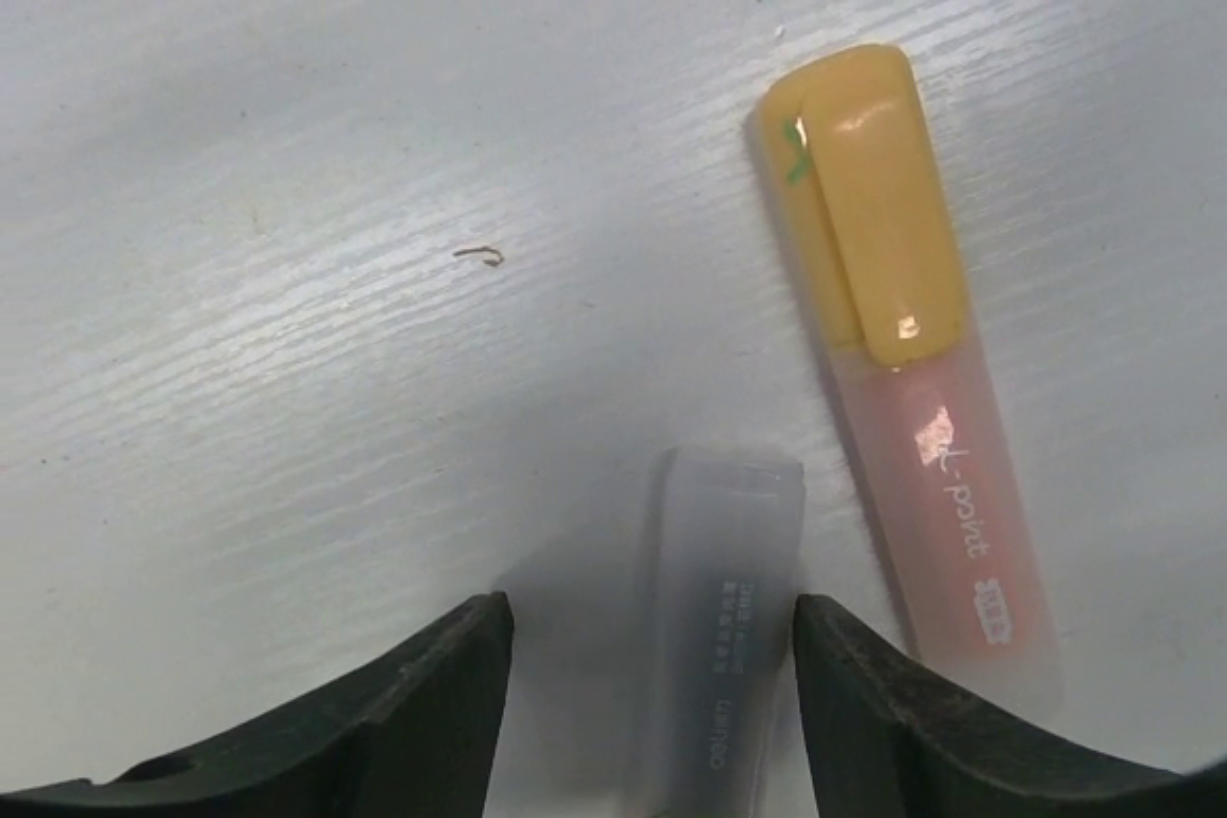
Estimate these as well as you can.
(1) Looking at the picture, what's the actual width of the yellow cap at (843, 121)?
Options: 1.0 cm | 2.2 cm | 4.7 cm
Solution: 2.2 cm
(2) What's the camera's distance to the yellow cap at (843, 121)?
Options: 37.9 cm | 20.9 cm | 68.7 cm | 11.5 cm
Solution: 11.5 cm
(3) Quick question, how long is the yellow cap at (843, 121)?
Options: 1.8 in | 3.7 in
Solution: 1.8 in
